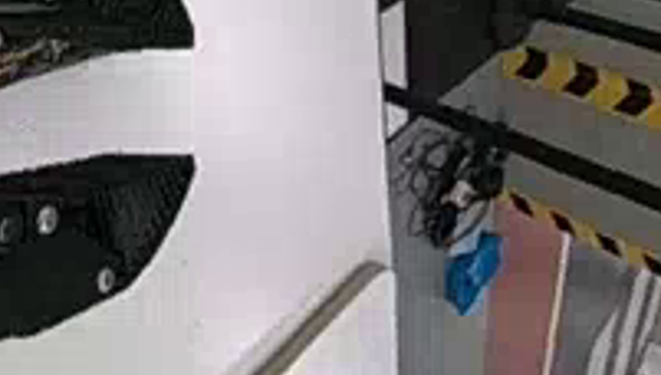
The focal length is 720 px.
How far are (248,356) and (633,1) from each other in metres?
2.594

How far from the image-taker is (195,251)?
500 millimetres

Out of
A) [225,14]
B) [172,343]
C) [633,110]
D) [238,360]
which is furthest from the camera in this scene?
[633,110]

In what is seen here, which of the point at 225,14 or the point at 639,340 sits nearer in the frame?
the point at 225,14

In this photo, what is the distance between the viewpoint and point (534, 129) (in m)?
2.563

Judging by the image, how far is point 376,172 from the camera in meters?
0.641

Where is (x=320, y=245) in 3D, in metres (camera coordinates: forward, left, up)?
(0.618, 0.006, -0.047)

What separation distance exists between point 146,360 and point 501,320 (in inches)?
132.92

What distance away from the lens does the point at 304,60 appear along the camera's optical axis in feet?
1.650

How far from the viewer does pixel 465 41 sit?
87.72 inches

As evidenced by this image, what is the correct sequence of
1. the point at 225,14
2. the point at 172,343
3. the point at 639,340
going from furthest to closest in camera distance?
the point at 639,340 → the point at 172,343 → the point at 225,14

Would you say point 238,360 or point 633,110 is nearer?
point 238,360

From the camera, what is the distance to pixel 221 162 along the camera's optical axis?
483 millimetres

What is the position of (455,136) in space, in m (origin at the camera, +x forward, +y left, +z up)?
(2.403, -0.429, 0.174)

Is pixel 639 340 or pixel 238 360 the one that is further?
pixel 639 340

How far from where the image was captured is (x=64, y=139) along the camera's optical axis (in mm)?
387

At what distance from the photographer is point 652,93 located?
85.47 inches

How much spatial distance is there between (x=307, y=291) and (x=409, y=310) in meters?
2.137

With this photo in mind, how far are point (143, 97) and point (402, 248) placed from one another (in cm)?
208.5

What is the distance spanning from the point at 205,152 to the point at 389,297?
314 mm

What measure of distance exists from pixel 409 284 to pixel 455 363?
2.993 ft

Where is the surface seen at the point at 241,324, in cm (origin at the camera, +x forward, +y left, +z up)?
(57.4, 6.5, -10.3)

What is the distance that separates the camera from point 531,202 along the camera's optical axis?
8.989 ft
